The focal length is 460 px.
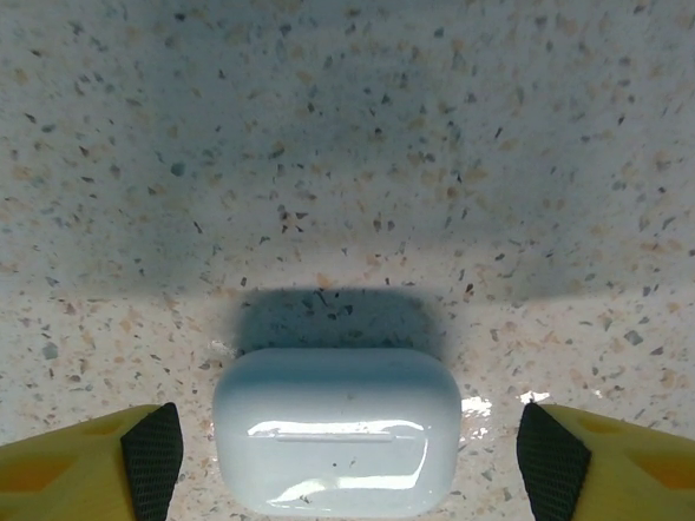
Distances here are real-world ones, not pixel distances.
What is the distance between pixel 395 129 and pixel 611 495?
0.080m

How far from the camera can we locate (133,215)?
11.3cm

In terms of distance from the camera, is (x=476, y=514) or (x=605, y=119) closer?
(x=605, y=119)

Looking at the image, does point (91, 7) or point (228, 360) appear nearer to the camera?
point (91, 7)

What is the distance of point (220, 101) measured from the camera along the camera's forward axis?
0.105m

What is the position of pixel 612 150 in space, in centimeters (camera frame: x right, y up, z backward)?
(6.1, 2.6, -10.6)

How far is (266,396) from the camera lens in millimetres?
103

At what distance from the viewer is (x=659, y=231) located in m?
0.111

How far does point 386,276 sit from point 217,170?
48 millimetres

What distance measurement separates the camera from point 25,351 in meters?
0.124

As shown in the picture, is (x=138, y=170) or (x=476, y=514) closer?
(x=138, y=170)

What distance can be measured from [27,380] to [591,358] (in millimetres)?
153

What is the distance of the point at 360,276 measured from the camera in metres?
0.116

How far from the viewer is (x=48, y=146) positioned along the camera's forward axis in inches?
4.29

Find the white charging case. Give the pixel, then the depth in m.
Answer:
(338,417), 0.103 m

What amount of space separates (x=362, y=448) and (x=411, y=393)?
1.7 cm

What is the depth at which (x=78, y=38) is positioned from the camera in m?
0.102

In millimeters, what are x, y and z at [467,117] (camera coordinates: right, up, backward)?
(27, 33, -105)
